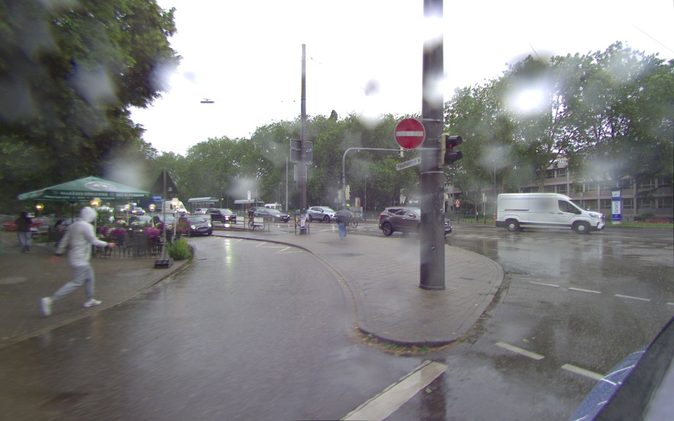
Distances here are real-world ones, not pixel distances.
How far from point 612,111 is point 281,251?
5041 centimetres

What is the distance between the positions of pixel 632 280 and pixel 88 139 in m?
14.5

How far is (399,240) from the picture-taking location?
17.0 meters

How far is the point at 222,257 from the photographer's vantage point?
43.8 ft

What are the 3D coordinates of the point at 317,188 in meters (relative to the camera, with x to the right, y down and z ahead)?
(-2.91, -3.27, 67.78)

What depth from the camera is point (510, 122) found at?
139 ft

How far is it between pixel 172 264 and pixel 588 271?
38.1 ft

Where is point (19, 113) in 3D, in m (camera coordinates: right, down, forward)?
(-7.95, -2.27, 8.84)

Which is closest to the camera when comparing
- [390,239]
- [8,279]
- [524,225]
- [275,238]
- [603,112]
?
[8,279]

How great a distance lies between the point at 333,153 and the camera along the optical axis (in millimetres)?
66200

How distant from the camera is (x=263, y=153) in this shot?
78.1 metres

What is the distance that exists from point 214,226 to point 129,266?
65.0ft

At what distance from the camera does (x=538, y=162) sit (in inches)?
1673

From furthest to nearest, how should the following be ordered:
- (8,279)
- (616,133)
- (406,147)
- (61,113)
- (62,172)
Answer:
1. (616,133)
2. (62,172)
3. (61,113)
4. (8,279)
5. (406,147)

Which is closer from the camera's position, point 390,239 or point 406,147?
point 406,147

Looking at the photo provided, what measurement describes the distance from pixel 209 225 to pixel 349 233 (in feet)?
35.0

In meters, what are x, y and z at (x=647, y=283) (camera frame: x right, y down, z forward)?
(6.31, 1.48, 6.99)

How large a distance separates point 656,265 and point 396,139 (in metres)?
7.89

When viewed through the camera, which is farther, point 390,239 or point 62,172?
point 62,172

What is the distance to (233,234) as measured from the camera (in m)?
23.9

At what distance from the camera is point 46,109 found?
895 centimetres

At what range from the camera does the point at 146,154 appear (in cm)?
6827
